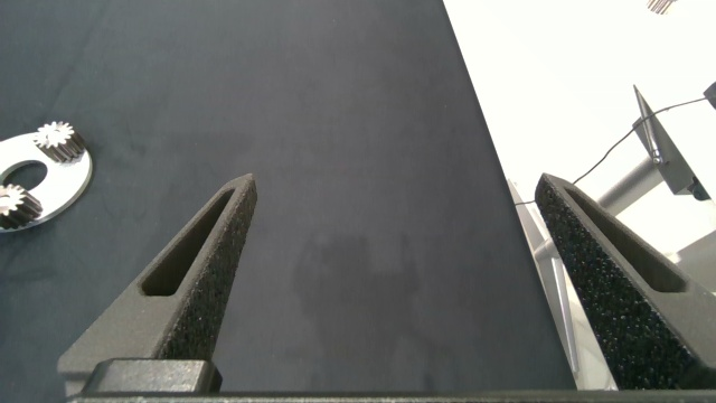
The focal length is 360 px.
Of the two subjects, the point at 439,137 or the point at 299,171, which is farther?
the point at 439,137

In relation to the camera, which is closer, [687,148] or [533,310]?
[533,310]

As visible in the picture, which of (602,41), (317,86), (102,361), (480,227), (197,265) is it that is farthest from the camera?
(602,41)

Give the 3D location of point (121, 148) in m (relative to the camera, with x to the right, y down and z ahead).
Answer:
(-0.310, -0.069, 0.463)

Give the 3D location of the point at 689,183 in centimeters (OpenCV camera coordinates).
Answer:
(54.5, -3.2, 60.2)

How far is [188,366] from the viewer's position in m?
0.063

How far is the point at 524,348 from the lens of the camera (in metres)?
0.369

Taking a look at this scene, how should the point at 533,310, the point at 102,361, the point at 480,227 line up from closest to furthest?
the point at 102,361, the point at 533,310, the point at 480,227

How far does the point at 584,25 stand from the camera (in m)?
0.829

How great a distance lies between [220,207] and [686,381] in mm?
112

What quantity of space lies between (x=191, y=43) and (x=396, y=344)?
1.806 ft

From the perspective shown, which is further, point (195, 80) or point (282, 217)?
point (195, 80)

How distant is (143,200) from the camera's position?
1.395 ft

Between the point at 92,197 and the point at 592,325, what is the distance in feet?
1.648

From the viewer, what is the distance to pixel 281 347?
354 millimetres

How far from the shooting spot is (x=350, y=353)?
356mm

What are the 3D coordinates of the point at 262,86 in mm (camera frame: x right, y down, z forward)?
(-150, -172, 539)

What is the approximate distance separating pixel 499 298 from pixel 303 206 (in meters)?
0.245

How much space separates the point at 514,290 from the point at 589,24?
740 mm

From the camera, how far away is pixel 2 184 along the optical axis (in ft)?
1.385

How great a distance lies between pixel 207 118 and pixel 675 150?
76.0 centimetres

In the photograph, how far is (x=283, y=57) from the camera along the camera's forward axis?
0.578 metres

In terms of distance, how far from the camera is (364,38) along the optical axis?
61.8 cm
